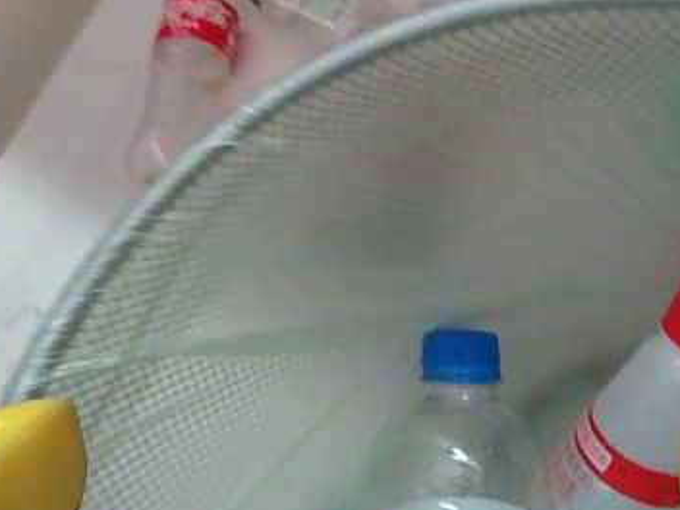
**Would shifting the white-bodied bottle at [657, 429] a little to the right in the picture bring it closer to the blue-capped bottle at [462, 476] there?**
no

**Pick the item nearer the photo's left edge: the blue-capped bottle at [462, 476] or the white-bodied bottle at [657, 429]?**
the blue-capped bottle

